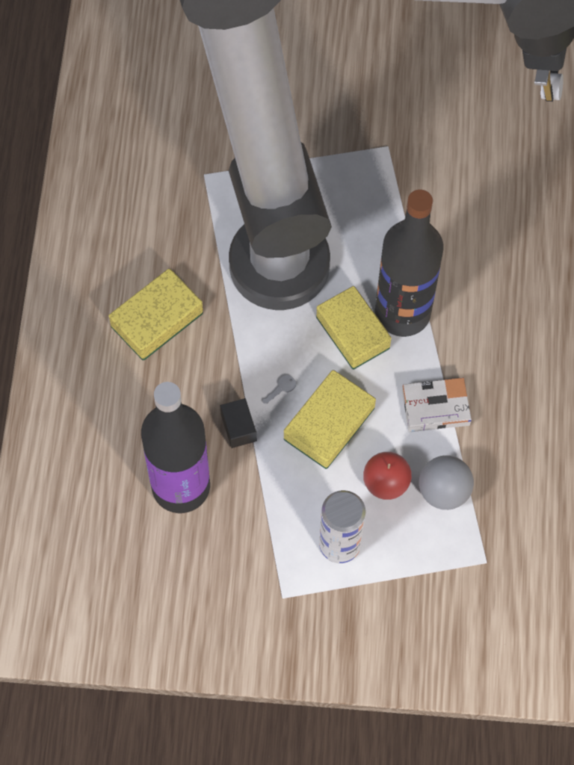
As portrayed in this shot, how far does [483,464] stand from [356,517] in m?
0.250

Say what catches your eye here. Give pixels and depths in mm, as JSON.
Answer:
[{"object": "bottle", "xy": [409, 269], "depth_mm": 2108}]

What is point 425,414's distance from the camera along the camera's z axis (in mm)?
2214

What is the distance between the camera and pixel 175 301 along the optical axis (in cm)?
226.3

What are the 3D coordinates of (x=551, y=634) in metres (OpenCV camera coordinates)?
(0.329, 0.314, 2.123)

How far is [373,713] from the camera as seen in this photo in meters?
2.977

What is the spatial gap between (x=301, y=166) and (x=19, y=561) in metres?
0.610

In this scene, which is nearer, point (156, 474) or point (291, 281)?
point (156, 474)

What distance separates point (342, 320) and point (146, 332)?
0.851ft

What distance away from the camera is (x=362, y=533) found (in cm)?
209.0

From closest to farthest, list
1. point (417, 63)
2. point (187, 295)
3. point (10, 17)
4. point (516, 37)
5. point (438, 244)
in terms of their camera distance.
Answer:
point (516, 37), point (438, 244), point (187, 295), point (417, 63), point (10, 17)

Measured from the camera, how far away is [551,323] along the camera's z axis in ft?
7.527

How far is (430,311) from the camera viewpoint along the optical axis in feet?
7.386

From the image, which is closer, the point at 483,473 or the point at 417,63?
the point at 483,473

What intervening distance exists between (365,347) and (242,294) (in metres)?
0.188

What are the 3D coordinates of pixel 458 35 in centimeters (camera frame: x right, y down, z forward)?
(24.9, -50.4, 247.7)

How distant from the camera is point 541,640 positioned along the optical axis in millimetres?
2120

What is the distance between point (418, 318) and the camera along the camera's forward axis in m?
2.239
